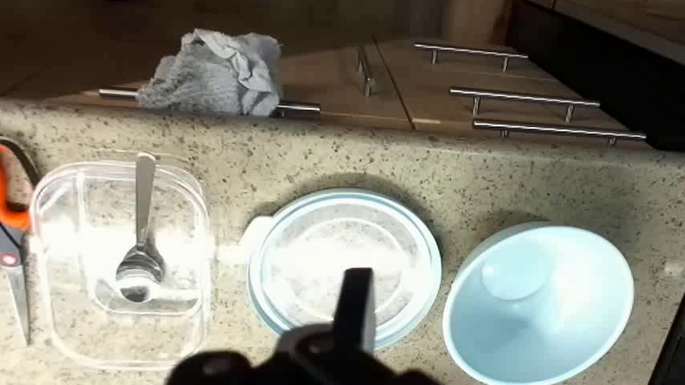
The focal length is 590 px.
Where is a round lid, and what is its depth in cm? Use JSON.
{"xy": [339, 230], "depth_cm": 56.2}
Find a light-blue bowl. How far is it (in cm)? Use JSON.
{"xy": [538, 306], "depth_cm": 63.0}
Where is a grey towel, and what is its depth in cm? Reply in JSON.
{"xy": [218, 78], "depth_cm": 56.0}
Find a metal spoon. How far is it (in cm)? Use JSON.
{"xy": [140, 270], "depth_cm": 52.5}
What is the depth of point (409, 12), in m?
1.29
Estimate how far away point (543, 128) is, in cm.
62.1
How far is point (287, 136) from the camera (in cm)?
51.2
